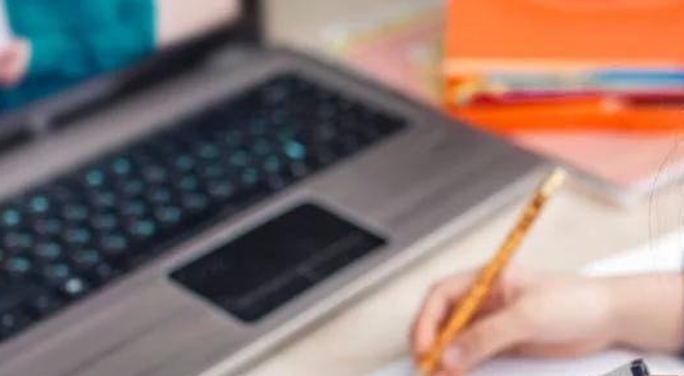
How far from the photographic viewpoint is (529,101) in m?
0.90

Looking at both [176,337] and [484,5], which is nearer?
[176,337]

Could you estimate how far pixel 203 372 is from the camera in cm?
67

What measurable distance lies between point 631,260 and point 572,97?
0.17 metres

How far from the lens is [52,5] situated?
0.86 meters

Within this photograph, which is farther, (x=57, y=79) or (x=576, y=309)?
(x=57, y=79)

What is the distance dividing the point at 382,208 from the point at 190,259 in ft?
0.37

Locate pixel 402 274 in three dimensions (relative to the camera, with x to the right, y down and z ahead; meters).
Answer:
(0.03, 0.05, 0.76)

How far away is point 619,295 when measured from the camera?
68 cm

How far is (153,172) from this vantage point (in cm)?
81

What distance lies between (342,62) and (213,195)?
0.63ft

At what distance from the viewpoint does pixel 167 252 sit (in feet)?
2.45

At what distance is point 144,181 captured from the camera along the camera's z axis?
80cm

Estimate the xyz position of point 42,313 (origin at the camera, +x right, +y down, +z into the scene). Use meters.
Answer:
(-0.14, 0.06, 0.70)

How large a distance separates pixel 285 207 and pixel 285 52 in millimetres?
186

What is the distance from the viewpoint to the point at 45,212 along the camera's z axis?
776 millimetres

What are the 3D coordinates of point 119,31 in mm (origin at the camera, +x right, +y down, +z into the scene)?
(-136, -96, 894)

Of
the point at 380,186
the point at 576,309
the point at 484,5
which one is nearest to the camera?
the point at 576,309

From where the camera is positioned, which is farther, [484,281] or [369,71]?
[369,71]

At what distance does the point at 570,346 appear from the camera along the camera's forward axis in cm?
68

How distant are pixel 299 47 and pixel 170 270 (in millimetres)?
280

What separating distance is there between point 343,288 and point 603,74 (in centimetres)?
26

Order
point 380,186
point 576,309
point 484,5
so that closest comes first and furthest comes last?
point 576,309, point 380,186, point 484,5
